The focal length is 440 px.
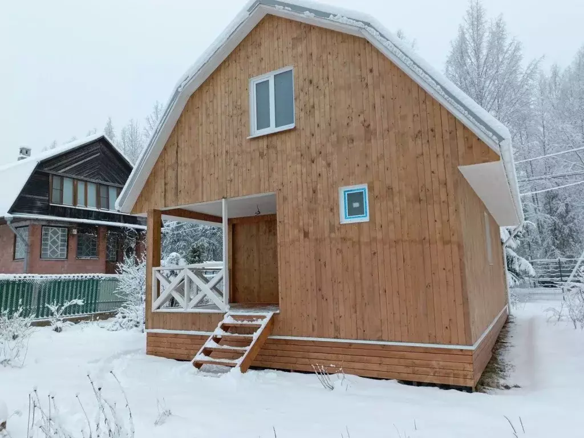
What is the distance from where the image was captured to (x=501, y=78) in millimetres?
19828

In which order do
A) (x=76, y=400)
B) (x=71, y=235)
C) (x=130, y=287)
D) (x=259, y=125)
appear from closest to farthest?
(x=76, y=400), (x=259, y=125), (x=130, y=287), (x=71, y=235)

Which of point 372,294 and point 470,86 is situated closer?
point 372,294

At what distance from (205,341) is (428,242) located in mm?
4401

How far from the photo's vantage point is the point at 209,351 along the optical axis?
6.89 metres

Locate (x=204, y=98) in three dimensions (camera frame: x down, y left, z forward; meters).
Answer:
(-2.35, 1.72, 8.53)

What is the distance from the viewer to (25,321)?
930 cm

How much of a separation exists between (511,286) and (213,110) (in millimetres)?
15519

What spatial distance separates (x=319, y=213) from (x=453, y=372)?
9.77 ft

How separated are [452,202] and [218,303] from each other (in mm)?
4265

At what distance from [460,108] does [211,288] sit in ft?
16.8

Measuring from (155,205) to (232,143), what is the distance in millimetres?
2111

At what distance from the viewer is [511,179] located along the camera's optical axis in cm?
688

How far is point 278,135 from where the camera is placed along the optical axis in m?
7.54

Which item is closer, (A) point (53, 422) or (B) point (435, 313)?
(A) point (53, 422)

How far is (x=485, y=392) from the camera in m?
5.62

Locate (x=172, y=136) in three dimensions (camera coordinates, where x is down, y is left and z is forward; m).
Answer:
(-1.68, 2.42, 8.83)

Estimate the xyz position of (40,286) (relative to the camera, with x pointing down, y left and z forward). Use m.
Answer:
(2.06, 7.69, 13.29)

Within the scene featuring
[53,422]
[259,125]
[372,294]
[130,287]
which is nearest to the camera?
[53,422]

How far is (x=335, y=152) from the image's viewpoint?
22.8ft

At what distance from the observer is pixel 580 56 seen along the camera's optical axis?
2705 centimetres

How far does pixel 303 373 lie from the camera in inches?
271

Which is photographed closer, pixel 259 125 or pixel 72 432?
pixel 72 432
